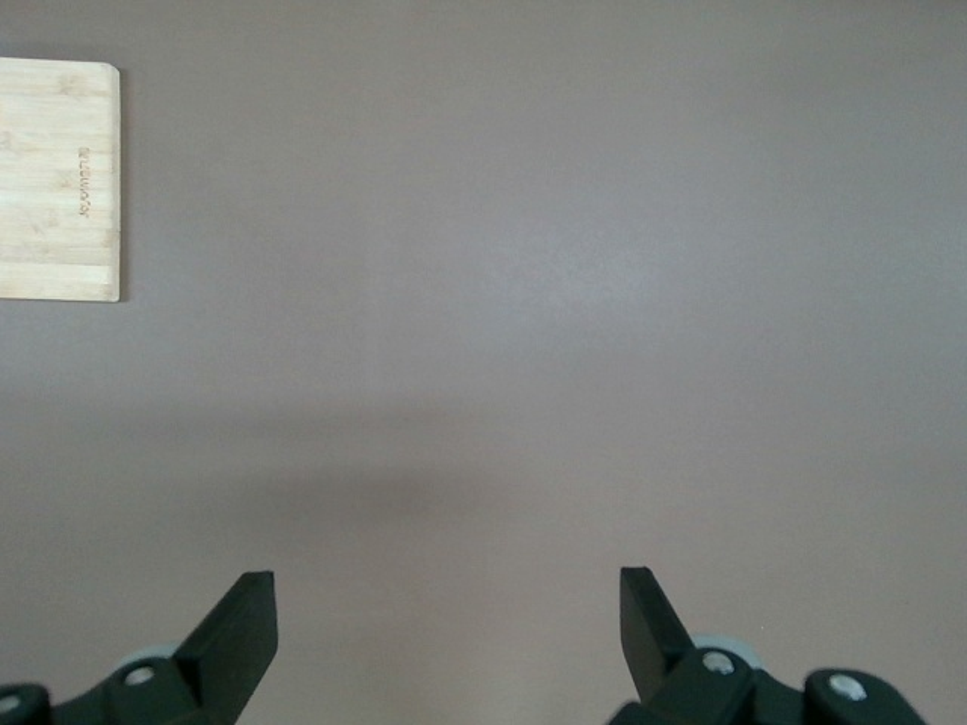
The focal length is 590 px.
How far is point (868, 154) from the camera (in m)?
0.61
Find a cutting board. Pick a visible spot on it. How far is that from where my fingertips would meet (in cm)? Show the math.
Where the fingertips would meet: pixel (448, 577), depth ≈ 16.4 cm
Cutting board: pixel (58, 104), depth ≈ 58.4 cm
Forward = object depth - fingertip depth = 58.4 - 16.4 = 42.0 cm
Right of the fingertips ≈ -42.2 cm
Down from the fingertips ≈ -32.2 cm
Straight-line distance = √(forward² + right² + down²) = √(42.0² + (-42.2)² + (-32.2)²) = 67.7 cm
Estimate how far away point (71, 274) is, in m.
0.60
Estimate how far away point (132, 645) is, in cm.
63.6
